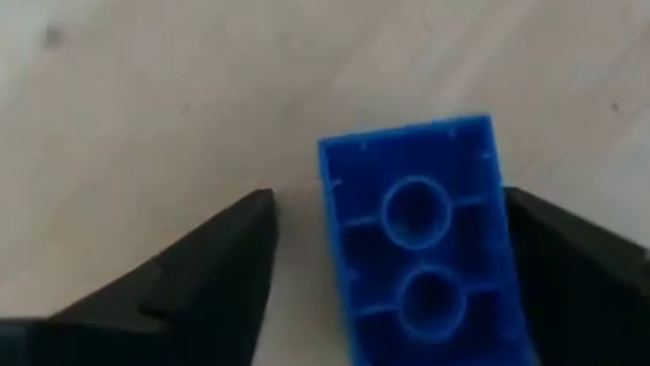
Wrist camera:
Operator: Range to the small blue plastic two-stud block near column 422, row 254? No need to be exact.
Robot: 95 mm.
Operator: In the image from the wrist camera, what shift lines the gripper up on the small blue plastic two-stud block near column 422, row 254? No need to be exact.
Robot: 6 mm right; 1 mm down.
